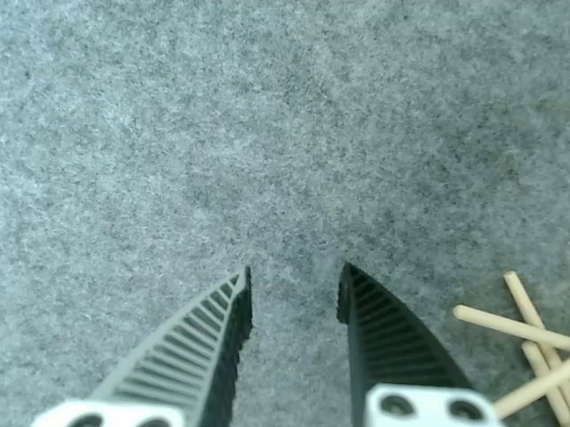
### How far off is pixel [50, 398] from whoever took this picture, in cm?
15.7 centimetres.

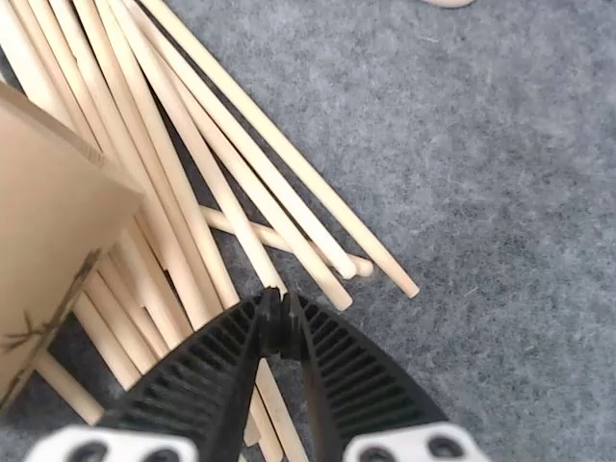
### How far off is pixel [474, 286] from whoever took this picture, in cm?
14.9 centimetres.

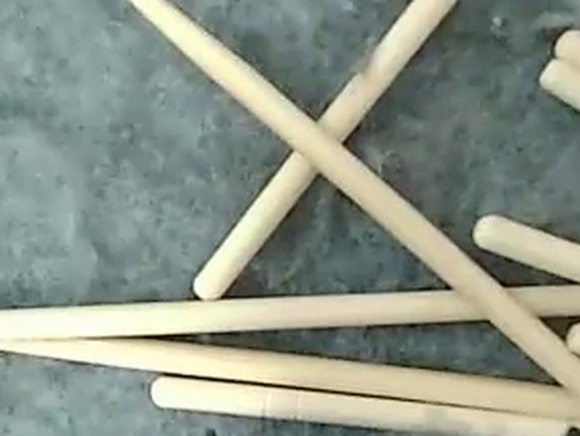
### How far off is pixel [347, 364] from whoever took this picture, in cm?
16.0 centimetres.

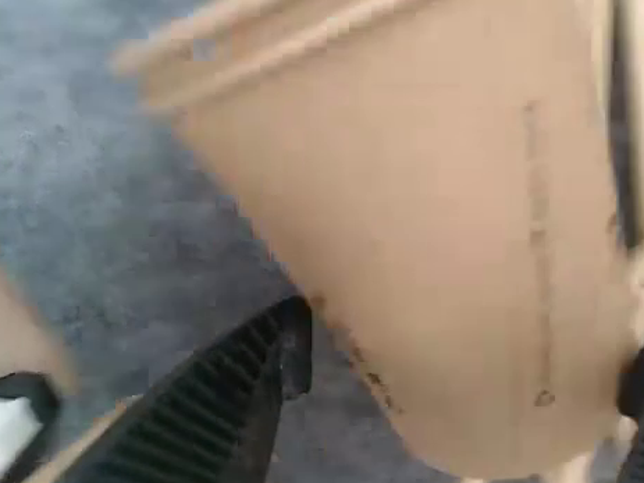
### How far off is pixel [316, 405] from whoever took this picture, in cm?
16.8 centimetres.

